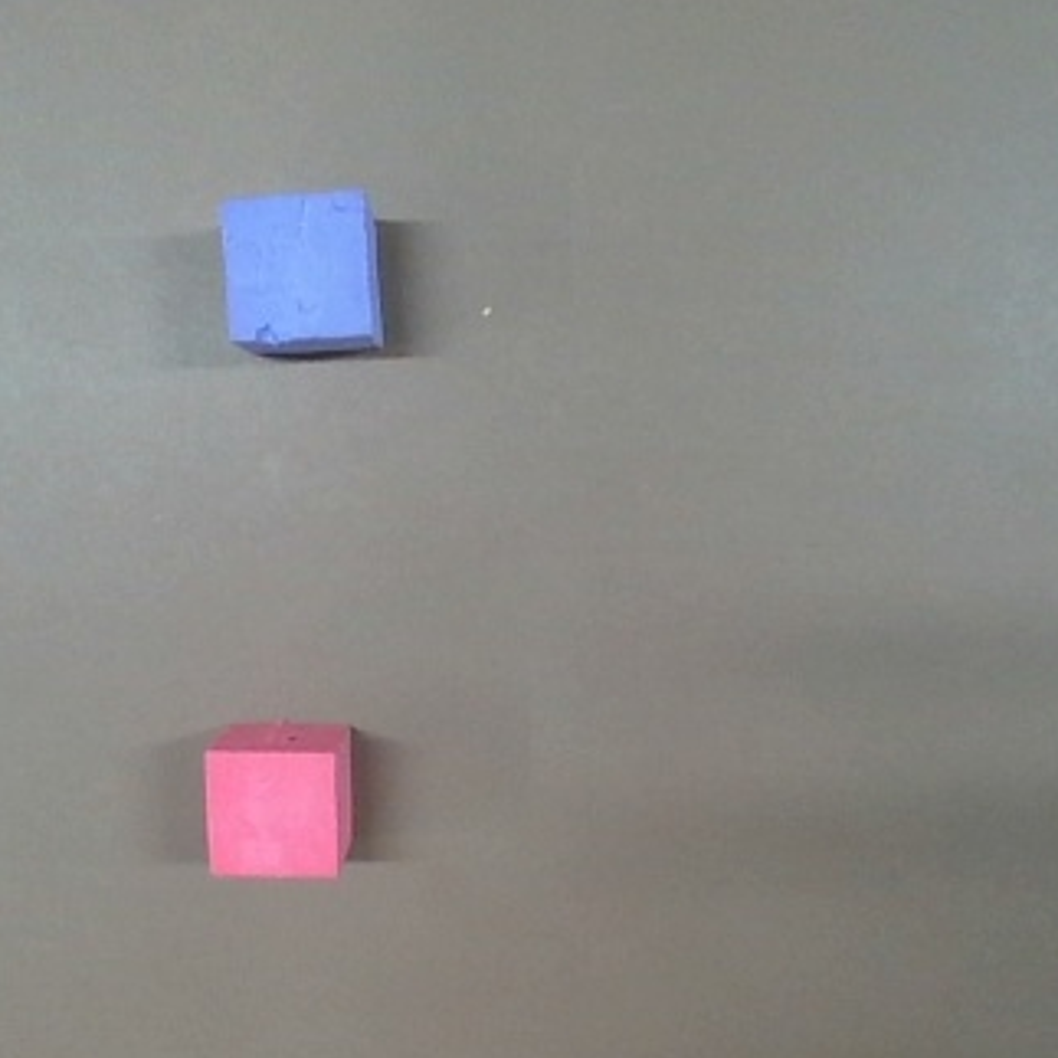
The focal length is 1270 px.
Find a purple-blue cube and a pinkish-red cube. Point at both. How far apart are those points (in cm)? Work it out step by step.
Purple-blue cube: at (299, 270), depth ≈ 53.3 cm
Pinkish-red cube: at (273, 804), depth ≈ 57.8 cm
Gap in the image plane ≈ 22.8 cm
Depth gap = 57.8 − 53.3 = 4.5 cm
Total distance = √(gap in the image plane² + depth gap²) = √(22.8² + 4.5²) = 23.2 cm
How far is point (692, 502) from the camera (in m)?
0.598
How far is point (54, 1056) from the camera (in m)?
0.672
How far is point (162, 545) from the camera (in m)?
0.615
